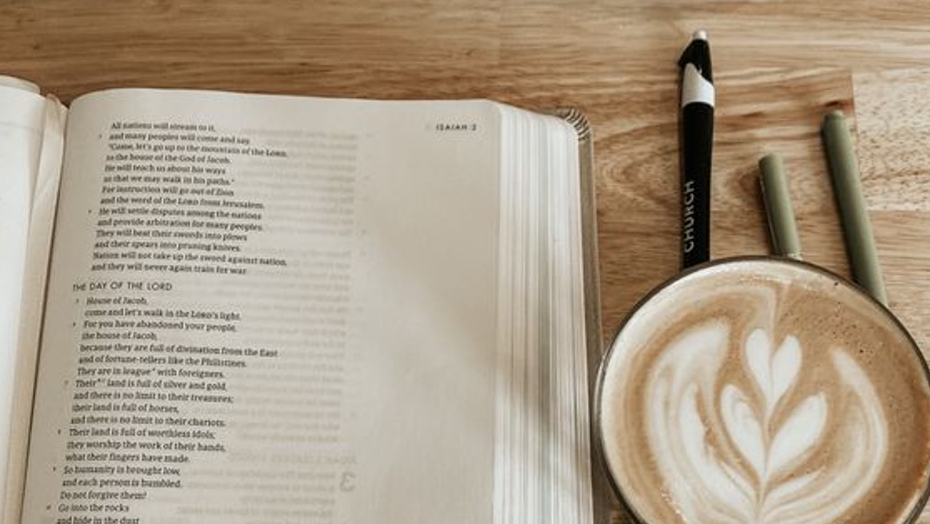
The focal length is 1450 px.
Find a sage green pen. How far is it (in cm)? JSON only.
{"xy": [852, 204], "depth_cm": 50.3}
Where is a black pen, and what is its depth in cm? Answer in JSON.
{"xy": [695, 151], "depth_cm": 50.3}
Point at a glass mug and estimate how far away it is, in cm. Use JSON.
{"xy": [765, 424], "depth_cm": 43.9}
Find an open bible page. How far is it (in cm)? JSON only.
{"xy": [264, 438], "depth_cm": 46.6}
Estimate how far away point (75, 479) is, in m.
0.46
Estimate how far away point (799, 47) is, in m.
0.53
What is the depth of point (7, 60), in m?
0.53
